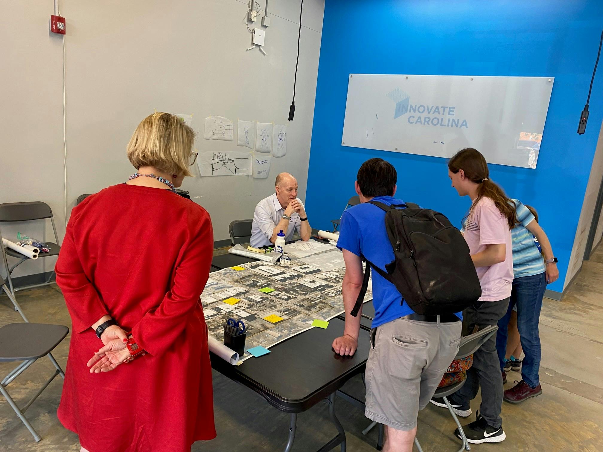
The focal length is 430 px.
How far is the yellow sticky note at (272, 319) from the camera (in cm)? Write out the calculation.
Edges: (262, 318), (284, 318)
Physical span parallel to the image plane ~ 10.3 cm
Apparent span = 284 - 262 = 22 px
Distance from the camera = focal length * physical span / apparent span = 430 * 10.3 / 22 = 201.3 cm
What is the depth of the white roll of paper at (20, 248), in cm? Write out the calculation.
Edges: (2, 241), (38, 254)
Physical span parallel to the image plane ~ 29.7 cm
Apparent span = sqrt((38 - 2)**2 + (254 - 241)**2) = 38 px
Distance from the camera = focal length * physical span / apparent span = 430 * 29.7 / 38 = 336.1 cm
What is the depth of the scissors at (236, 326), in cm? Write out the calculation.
Edges: (223, 326), (246, 326)
Physical span parallel to the image plane ~ 9.1 cm
Apparent span = 246 - 223 = 23 px
Distance from the camera = focal length * physical span / apparent span = 430 * 9.1 / 23 = 170.1 cm
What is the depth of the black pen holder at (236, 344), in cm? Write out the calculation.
Edges: (239, 334), (239, 356)
Physical span parallel to the image plane ~ 9.0 cm
Apparent span = 356 - 334 = 22 px
Distance from the camera = focal length * physical span / apparent span = 430 * 9.0 / 22 = 175.9 cm
